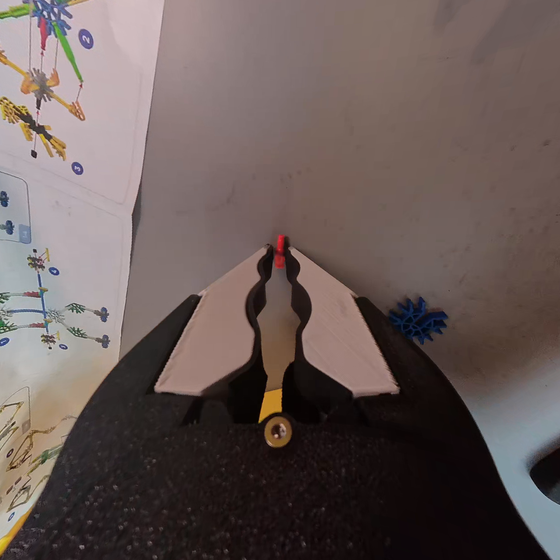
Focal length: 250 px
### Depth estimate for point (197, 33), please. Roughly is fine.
11 centimeters

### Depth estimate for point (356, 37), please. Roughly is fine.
10 centimeters

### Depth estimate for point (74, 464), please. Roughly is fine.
5 centimeters

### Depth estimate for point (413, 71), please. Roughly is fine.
11 centimeters

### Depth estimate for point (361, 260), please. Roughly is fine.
15 centimeters

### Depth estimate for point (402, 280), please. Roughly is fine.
16 centimeters

